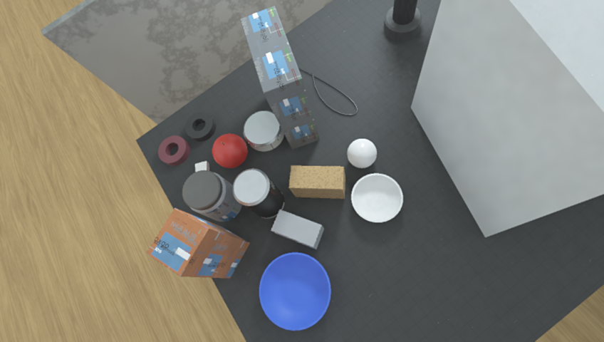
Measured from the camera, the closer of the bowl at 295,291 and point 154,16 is the bowl at 295,291.
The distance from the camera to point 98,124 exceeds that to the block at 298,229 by 131cm.
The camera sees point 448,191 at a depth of 60cm.
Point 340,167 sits 58cm from the camera.
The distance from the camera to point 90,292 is 156cm.
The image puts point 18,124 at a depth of 201cm.
